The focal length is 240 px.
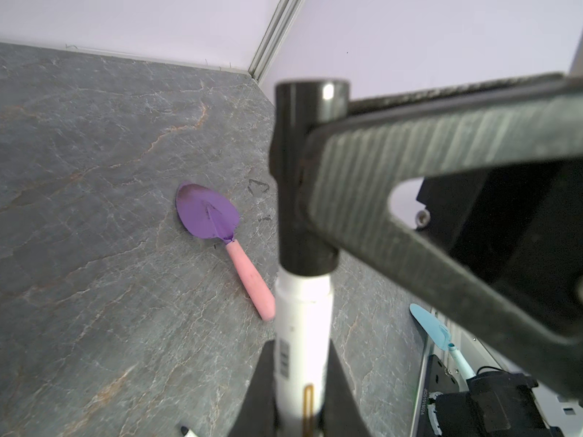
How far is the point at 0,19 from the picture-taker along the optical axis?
11.85 inches

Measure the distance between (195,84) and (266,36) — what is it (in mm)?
274

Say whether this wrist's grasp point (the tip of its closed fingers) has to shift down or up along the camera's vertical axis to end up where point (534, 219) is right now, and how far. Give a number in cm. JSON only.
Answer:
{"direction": "up", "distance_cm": 4.9}

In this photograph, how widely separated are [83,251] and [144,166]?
0.129m

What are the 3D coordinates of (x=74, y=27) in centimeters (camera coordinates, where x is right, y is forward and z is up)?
(-31.8, 35.6, 26.1)

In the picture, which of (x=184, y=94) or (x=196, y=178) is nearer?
(x=196, y=178)

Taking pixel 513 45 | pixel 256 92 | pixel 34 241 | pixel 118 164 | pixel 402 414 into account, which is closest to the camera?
pixel 34 241

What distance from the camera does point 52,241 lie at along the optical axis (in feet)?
0.760

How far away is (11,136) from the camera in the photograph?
0.846 feet

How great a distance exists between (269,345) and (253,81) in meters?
0.684

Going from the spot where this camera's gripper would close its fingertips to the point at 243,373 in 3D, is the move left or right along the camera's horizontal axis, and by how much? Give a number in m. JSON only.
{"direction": "left", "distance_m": 0.051}

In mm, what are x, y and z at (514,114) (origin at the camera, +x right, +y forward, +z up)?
(34, 37, 15)

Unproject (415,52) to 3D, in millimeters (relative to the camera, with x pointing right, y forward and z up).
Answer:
(261, 513, 327)

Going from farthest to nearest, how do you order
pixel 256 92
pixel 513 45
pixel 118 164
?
pixel 256 92 → pixel 513 45 → pixel 118 164

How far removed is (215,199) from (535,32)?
60.0 cm

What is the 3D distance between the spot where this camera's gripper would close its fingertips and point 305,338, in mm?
46

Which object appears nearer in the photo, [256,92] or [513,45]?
[513,45]

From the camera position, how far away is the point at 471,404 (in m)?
0.334

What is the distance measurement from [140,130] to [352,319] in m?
0.421

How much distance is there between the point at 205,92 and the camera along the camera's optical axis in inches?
19.42

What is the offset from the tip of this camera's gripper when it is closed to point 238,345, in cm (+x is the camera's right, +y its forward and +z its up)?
(-5.9, 18.4, -8.4)

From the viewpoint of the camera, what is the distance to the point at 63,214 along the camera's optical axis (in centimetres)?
24.8

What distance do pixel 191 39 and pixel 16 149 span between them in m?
0.375

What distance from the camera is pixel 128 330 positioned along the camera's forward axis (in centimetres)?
23.0

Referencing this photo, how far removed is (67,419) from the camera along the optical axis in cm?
18.4

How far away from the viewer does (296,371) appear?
5.8 centimetres

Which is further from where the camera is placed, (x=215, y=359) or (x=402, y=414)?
(x=402, y=414)
